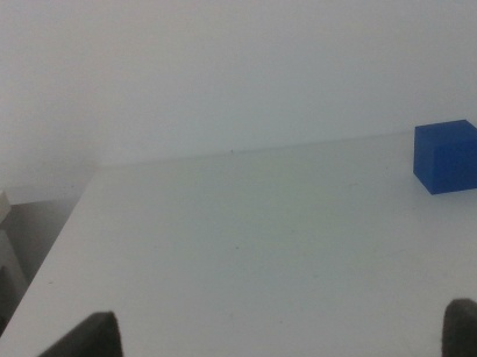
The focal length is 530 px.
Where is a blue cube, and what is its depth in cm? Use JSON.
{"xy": [451, 143], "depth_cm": 48.1}
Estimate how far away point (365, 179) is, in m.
0.56
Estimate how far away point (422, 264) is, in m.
0.42
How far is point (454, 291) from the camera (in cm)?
38.4
